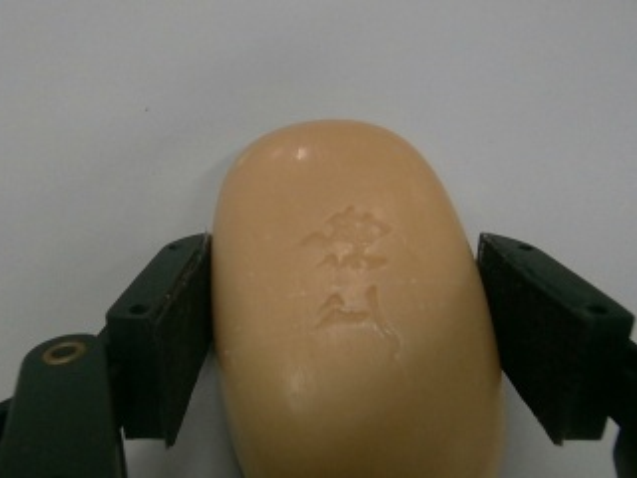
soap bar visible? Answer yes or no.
Yes.
